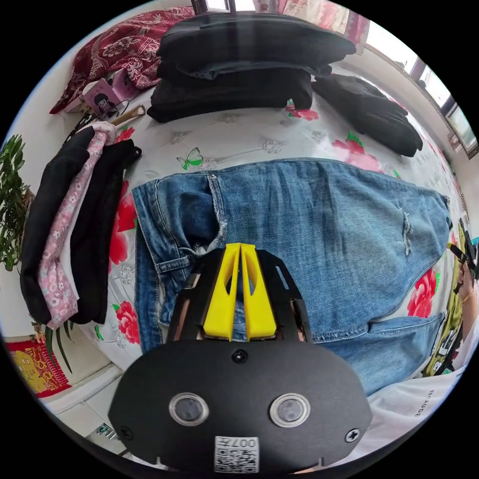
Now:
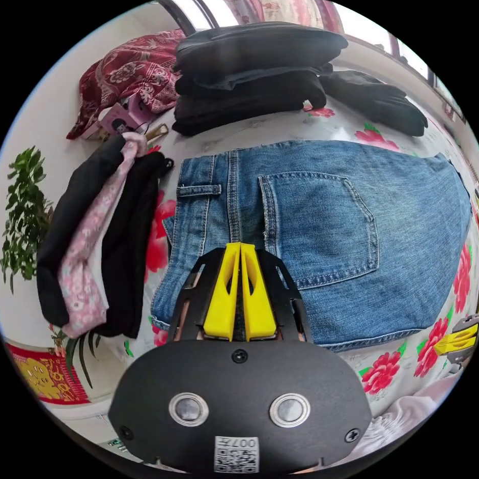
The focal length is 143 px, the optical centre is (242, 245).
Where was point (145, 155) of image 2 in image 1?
[114, 144]
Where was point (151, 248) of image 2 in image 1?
[114, 241]
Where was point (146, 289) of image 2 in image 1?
[110, 279]
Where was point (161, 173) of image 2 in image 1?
[127, 163]
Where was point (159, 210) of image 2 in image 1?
[122, 203]
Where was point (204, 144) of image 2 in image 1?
[173, 135]
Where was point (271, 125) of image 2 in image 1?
[245, 121]
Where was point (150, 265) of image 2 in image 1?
[113, 258]
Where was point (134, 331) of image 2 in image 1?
[102, 317]
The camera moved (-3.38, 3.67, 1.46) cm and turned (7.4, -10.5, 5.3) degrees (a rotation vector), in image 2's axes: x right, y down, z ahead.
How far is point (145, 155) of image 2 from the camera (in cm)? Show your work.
Same point in image 1: (114, 144)
Lens distortion: too large to triangulate
Depth ~ 22.4 cm
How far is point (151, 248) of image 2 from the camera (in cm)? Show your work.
Same point in image 1: (114, 241)
Lens distortion: too large to triangulate
Depth ~ 23.0 cm
